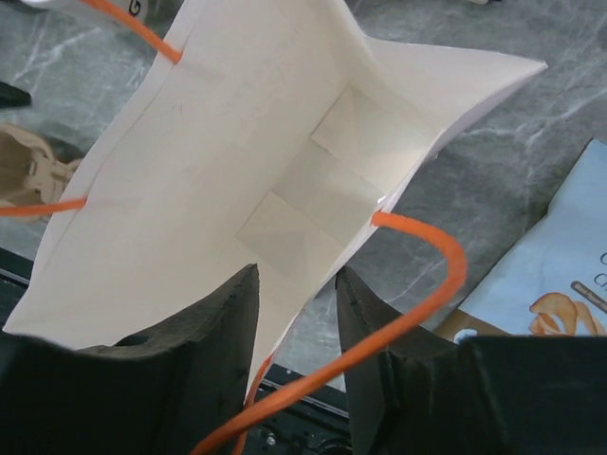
1. Which one's nearer, the point at (313, 112) or the point at (103, 104)?
The point at (313, 112).
2. Farther one, the point at (28, 260) or the point at (330, 256)?
The point at (28, 260).
3. Please determine whether the point at (250, 287) is closer to the camera than the point at (187, 394).
No.
4. How far is the point at (291, 369) away from the point at (330, 256)?
~14.4cm.
5. Give the depth of the point at (291, 369) relative to the camera.
~43.2cm.
